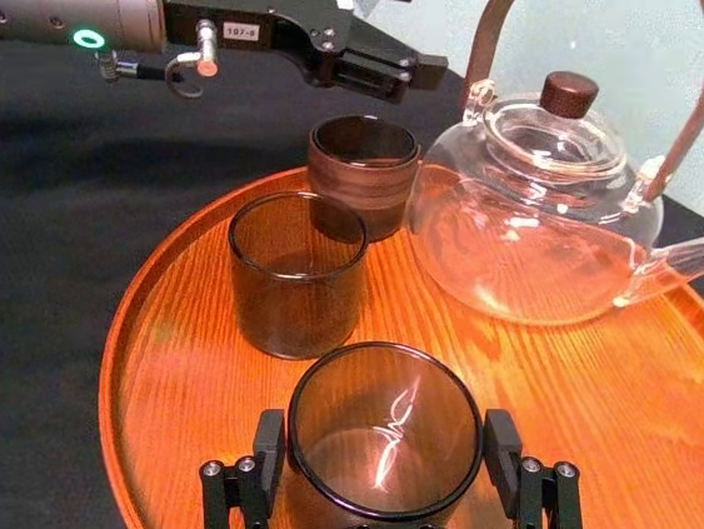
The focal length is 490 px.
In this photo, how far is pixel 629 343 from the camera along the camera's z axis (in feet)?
0.913

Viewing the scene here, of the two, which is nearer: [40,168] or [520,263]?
[520,263]

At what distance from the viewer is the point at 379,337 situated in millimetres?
270

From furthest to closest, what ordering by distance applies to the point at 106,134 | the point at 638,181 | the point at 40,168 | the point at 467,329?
the point at 106,134 > the point at 40,168 > the point at 467,329 > the point at 638,181

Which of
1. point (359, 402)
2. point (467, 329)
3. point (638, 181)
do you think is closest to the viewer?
point (359, 402)

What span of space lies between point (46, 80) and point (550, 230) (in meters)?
0.494

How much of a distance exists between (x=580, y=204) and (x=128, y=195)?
0.297m

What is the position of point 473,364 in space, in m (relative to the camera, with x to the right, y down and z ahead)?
(0.065, 0.054, 0.260)

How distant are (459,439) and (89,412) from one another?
16.7cm

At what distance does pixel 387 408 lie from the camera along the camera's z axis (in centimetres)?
19.8

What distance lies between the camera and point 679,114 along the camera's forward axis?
40.6 cm

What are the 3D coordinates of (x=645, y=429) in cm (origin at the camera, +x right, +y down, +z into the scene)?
(14.6, 8.2, 23.7)

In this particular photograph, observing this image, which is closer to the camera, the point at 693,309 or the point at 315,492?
the point at 315,492

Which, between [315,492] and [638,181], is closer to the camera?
[315,492]

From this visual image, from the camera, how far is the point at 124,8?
260 millimetres

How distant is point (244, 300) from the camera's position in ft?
0.793

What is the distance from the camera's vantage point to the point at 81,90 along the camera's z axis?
0.480 m

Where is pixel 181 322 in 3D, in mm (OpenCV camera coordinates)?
(-91, 31, 267)

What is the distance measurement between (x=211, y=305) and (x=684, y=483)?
0.250 m

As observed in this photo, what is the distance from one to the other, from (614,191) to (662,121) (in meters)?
0.235

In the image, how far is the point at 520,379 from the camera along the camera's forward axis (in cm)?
25.5

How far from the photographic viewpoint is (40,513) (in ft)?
0.630

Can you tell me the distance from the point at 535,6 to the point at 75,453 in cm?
53.9
